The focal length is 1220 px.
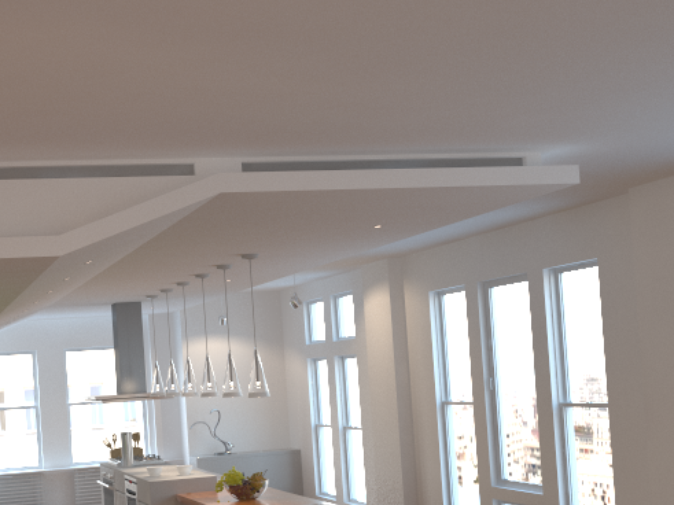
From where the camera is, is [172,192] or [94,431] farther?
[94,431]

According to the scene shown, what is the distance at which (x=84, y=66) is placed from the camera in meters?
3.84

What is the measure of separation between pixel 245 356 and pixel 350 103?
418 inches

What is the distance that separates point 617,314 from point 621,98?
11.3 ft

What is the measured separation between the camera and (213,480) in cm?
1042

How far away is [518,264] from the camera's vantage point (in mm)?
9494

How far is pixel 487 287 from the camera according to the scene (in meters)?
10.1

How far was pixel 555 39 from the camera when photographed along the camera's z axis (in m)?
4.01

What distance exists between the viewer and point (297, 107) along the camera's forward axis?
4.70 m

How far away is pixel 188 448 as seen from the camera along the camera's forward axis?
14727 mm

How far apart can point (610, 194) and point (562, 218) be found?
0.83 m

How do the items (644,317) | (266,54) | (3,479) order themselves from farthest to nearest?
(3,479) → (644,317) → (266,54)

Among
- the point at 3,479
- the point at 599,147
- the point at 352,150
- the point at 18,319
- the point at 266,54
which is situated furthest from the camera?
the point at 3,479

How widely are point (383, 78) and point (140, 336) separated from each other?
340 inches

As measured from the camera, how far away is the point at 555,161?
6.52m

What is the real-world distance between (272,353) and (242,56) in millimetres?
11500

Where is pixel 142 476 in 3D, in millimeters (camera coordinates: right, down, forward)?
(-1752, 2020, 10767)

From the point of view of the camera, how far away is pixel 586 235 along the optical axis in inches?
337

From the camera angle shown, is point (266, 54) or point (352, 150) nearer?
point (266, 54)

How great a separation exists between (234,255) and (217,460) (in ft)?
21.3

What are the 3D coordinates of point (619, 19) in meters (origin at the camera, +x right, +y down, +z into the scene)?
(0.85, -0.70, 3.85)

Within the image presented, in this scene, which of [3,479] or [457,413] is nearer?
[457,413]

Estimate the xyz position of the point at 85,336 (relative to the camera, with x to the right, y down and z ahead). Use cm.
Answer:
(-314, 105, 1500)
